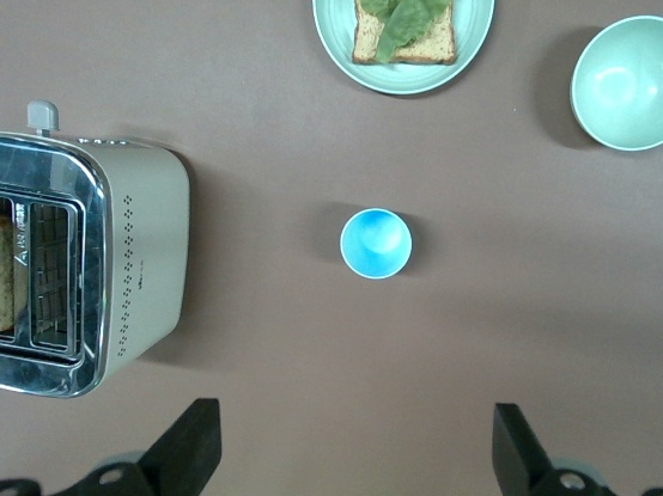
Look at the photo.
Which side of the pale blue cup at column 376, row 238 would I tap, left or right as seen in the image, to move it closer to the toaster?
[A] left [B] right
B
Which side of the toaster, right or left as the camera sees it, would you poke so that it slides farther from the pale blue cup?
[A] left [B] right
B
